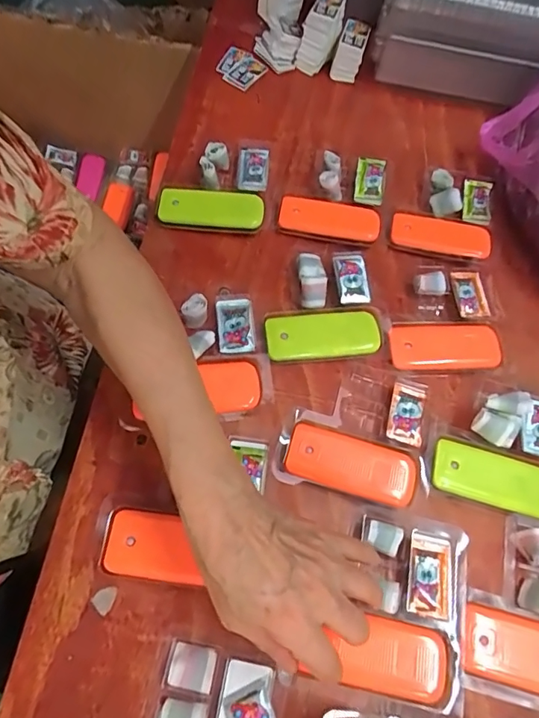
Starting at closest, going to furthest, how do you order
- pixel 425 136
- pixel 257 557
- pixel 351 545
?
1. pixel 257 557
2. pixel 351 545
3. pixel 425 136

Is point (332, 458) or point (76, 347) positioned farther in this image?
point (76, 347)

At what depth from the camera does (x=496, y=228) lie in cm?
54.9

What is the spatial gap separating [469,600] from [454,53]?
1.973 feet

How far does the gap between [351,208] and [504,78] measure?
308 mm

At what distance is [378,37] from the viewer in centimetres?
60.3

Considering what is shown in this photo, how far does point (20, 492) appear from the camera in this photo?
41.8 centimetres

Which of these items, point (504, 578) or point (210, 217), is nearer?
point (504, 578)

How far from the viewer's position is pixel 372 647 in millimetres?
330

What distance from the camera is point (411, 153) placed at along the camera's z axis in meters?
0.602

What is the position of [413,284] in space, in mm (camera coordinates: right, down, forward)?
(147, -76, 484)

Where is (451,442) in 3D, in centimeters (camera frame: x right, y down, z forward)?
(15.6, 7.2, 40.8)

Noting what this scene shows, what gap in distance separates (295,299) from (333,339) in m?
0.060

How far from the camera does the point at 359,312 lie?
1.468 ft

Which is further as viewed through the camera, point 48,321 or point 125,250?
point 48,321

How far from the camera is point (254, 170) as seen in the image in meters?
0.503

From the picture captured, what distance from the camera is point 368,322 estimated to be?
1.452 feet

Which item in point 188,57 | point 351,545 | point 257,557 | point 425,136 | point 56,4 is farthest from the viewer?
point 56,4

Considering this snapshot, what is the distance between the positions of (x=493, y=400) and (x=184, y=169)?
1.291ft

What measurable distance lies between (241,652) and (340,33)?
0.670m

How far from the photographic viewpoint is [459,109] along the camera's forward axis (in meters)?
0.648

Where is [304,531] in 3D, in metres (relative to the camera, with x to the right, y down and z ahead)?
(0.022, 0.106, 0.291)

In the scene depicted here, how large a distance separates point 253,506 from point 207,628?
0.112 metres
